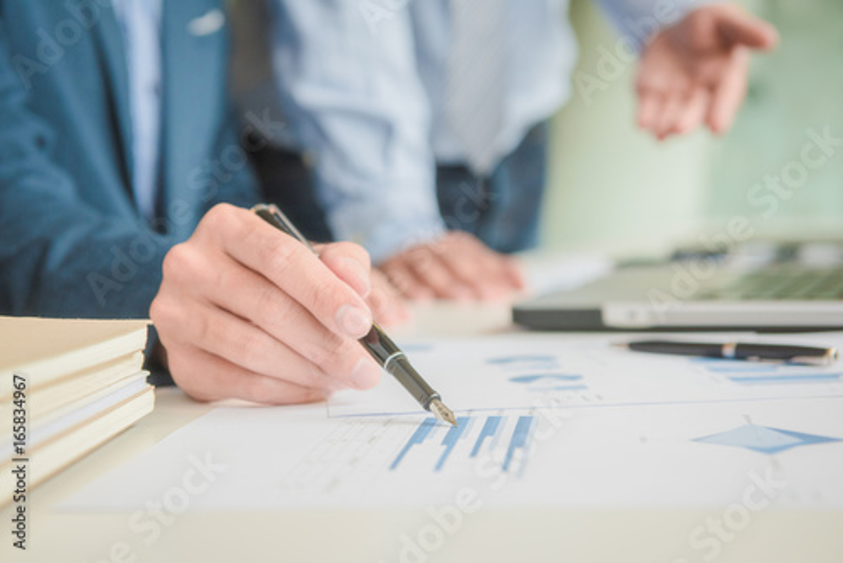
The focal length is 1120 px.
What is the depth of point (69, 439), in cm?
39.1
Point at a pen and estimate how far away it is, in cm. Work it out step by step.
Location: (375, 336)
Opposite edges: (263, 204), (454, 425)
Size in pixels = √((454 − 263)² + (425 − 204)²) = 292 px
True size ≈ 12.0 cm
Depth = focal length × true size ÷ size in pixels = 1120 × 12.0 ÷ 292 = 46.0 cm
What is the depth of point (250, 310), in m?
0.475
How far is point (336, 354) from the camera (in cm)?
46.9
